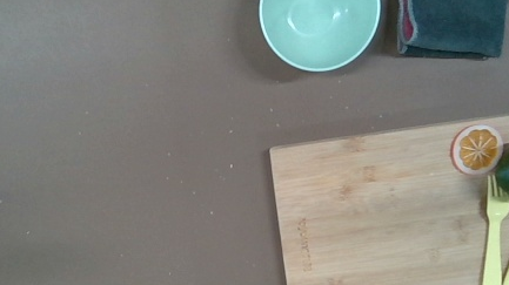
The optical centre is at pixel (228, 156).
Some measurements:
Question: x, y, z in cm of the orange slice relative to the camera (x right, y down, z forward)?
Answer: (28.1, -1.2, 51.0)

